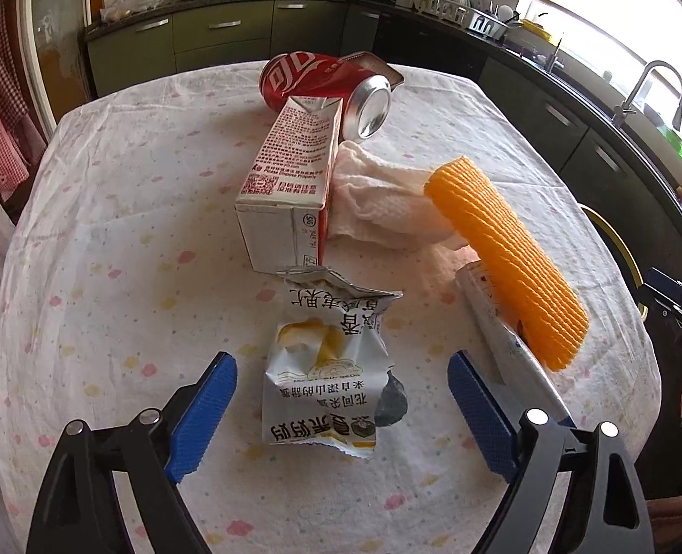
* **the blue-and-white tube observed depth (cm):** 13.0
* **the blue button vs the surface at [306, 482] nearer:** no blue button in this image
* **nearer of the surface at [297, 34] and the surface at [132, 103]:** surface at [132, 103]
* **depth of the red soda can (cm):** 20.1
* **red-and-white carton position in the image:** [289, 185]
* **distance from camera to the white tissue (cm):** 16.5
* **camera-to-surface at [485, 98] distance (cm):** 35.9
